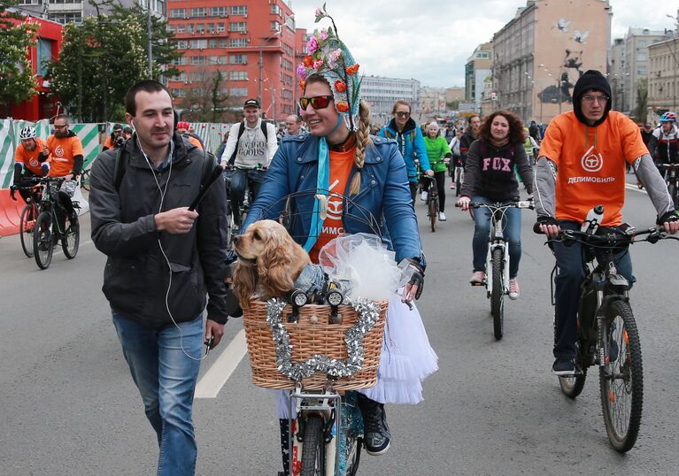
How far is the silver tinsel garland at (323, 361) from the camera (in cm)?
307.8
